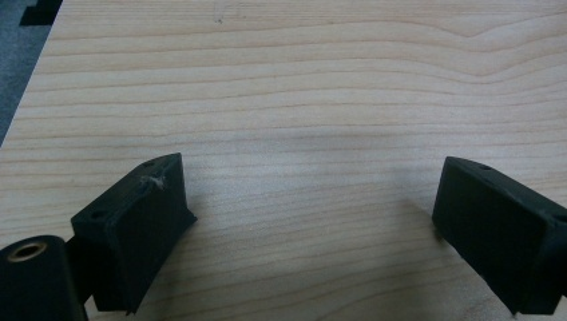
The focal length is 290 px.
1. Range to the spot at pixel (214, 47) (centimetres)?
13.8 cm
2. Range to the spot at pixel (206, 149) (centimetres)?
11.6 cm
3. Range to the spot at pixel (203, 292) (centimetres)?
9.3 cm
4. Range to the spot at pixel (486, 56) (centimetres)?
13.6 cm
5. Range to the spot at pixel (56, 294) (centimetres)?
4.7 cm
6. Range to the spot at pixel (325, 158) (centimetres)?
11.4 cm
